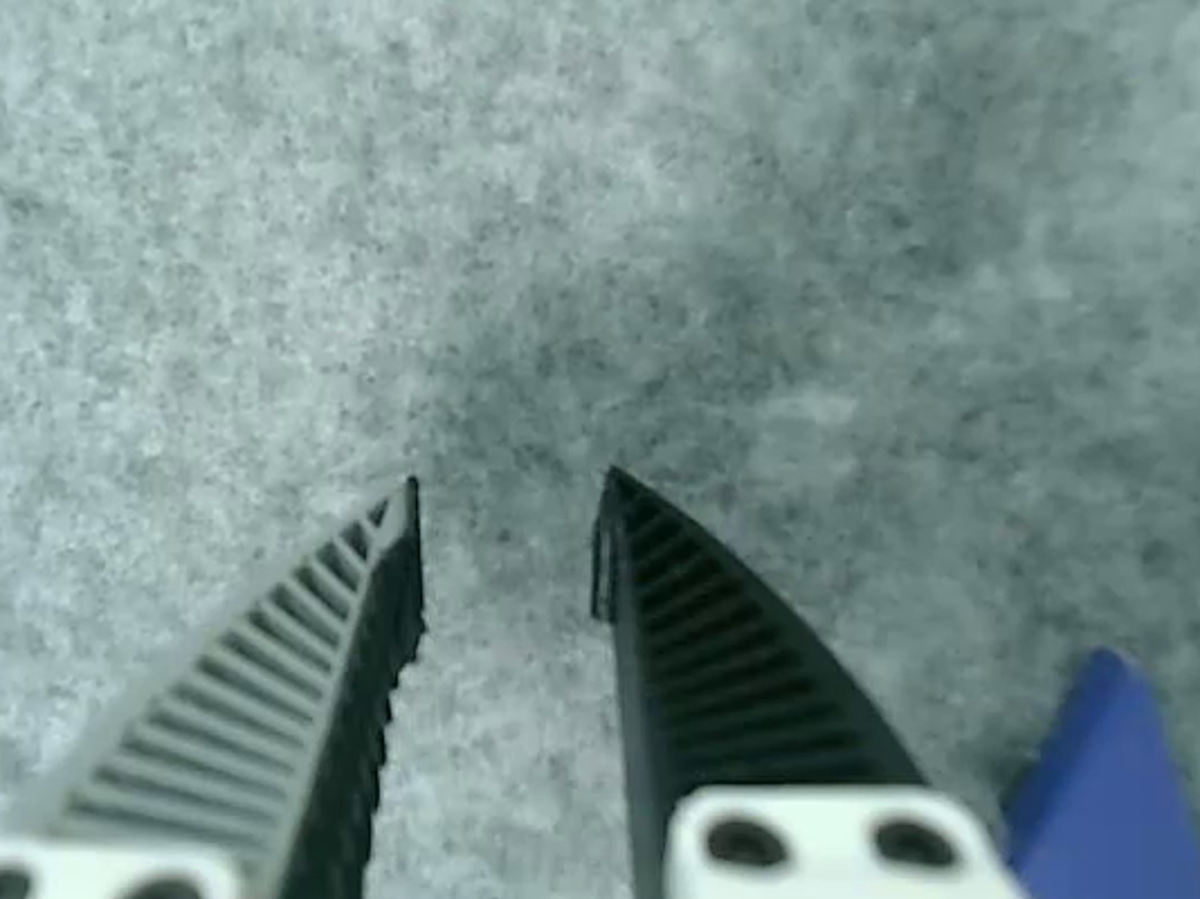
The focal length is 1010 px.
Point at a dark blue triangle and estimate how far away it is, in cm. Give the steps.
Pixel: (1113, 801)
Edge pixels: (1008, 840), (1182, 785)
Span in pixels = sqrt((1182 - 1008)^2 + (840 - 785)^2) = 182 px
Physical span ≈ 2.0 cm
Depth = focal length * physical span / span in pixels = 1010 * 2.0 / 182 = 11.1 cm
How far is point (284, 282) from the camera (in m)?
0.127
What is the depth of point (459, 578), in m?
0.131
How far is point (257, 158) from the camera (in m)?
0.124
